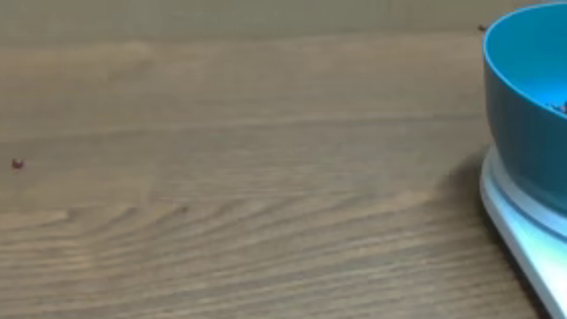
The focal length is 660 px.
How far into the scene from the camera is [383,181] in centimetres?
41.7

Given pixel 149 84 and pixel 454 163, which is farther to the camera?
pixel 149 84

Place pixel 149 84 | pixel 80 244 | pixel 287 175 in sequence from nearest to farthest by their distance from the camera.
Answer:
pixel 80 244, pixel 287 175, pixel 149 84

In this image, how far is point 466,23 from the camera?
2.040 ft

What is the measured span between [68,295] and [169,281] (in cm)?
5.0

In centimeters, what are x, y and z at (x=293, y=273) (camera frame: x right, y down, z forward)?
(0.6, 5.9, 35.0)

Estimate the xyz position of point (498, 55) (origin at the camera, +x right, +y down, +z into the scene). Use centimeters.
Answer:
(12.0, -5.8, 36.2)

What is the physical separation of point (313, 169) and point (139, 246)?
123 millimetres

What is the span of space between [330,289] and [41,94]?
11.79 inches

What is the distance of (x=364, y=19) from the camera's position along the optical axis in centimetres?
61.1

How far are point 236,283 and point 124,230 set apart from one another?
78 millimetres

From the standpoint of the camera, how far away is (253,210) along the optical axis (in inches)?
15.53

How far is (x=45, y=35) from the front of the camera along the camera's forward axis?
0.595 meters

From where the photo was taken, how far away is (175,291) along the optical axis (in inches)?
13.36

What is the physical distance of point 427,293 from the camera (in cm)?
33.7

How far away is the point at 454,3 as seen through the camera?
609 millimetres

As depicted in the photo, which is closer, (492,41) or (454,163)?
(492,41)

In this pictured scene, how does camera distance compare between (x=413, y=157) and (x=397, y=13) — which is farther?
(x=397, y=13)

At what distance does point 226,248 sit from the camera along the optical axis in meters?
0.367

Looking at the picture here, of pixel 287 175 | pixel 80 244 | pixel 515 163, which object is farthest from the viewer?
pixel 287 175

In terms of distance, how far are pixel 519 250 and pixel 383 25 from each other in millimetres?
328

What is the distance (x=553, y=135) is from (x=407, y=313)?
0.111 meters

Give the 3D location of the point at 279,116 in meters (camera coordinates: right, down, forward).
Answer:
(-0.003, -0.032, 0.487)
